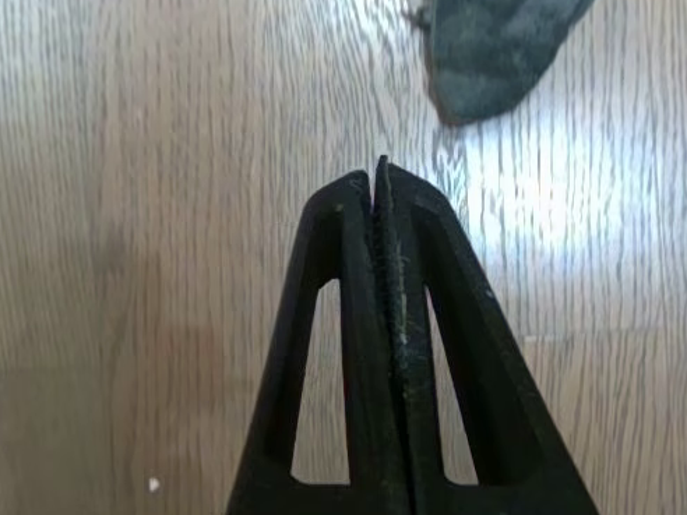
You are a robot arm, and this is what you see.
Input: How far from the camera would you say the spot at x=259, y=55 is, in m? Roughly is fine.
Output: Measured from the camera, the spot at x=259, y=55 is 0.60 m away.
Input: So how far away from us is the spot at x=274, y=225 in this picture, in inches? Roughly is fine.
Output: The spot at x=274, y=225 has a depth from the camera of 24 in.
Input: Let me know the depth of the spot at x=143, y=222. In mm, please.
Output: The distance between the lens and the spot at x=143, y=222 is 603 mm.
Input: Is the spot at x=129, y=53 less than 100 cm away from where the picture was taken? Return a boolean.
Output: true
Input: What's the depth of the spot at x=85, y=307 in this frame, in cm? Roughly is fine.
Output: The depth of the spot at x=85, y=307 is 60 cm.
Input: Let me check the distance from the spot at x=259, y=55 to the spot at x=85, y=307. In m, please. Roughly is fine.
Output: The spot at x=85, y=307 lies at a distance from the spot at x=259, y=55 of about 0.21 m.
